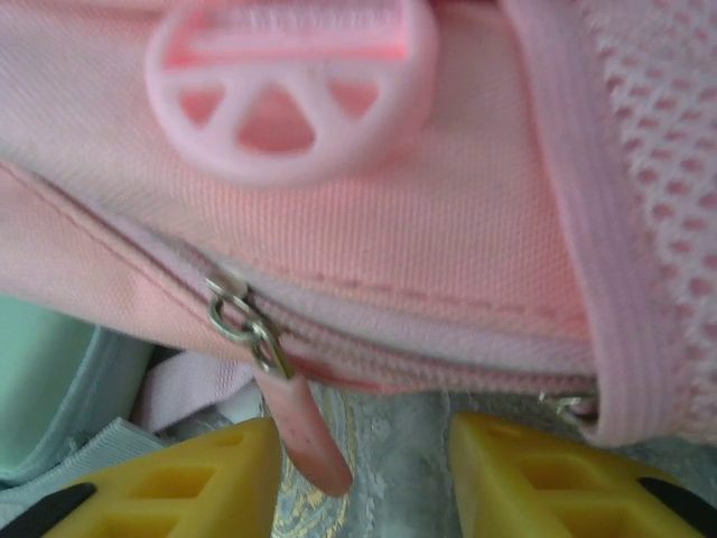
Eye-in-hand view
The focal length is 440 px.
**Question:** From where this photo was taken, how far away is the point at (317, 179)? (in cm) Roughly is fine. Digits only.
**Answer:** 6

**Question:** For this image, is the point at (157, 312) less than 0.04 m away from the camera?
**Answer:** No.

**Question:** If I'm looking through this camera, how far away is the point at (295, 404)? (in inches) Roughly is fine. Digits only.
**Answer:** 3

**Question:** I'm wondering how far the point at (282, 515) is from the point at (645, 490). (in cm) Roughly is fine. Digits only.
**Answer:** 10

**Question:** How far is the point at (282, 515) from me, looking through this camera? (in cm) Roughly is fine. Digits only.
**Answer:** 13

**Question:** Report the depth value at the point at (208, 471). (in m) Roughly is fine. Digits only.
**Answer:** 0.07

